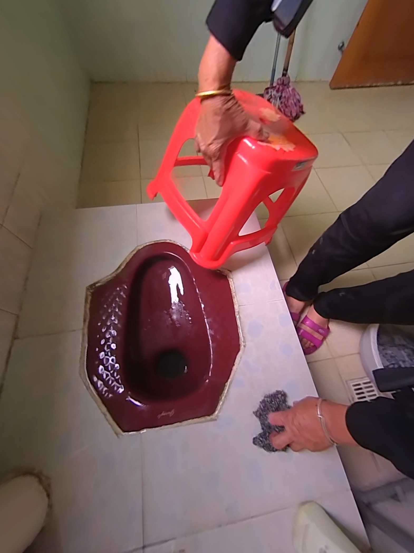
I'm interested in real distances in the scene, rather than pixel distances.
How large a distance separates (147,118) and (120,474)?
1.694m

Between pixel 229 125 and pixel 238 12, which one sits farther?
pixel 229 125

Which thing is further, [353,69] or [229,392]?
[353,69]

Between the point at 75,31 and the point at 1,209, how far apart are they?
40.99 inches

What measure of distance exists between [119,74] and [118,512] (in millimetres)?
1893

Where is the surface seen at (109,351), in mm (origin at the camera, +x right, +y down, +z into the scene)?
(-240, 185, 505)

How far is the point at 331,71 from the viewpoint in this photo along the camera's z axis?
1.522 meters

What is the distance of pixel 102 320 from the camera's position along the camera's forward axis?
0.535m

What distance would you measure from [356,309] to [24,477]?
31.50 inches

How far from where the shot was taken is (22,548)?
1.053 feet

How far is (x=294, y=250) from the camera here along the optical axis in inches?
34.74

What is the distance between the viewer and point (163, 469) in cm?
40.7

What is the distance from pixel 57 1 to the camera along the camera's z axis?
0.818 m

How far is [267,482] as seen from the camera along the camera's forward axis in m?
0.396

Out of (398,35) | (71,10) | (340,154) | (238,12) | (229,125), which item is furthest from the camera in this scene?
(398,35)

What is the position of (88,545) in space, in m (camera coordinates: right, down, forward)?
(-0.201, 0.455, 0.348)

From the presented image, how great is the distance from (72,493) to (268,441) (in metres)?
0.379

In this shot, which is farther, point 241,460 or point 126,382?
point 126,382

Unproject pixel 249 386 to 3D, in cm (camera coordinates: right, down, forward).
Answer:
(9.8, 25.2, 47.1)

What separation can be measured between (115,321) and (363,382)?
2.553 feet

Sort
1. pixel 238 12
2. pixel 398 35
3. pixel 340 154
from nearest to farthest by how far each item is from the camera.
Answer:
pixel 238 12 → pixel 340 154 → pixel 398 35

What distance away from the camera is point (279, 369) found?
0.488 metres

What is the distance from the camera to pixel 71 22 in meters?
0.897
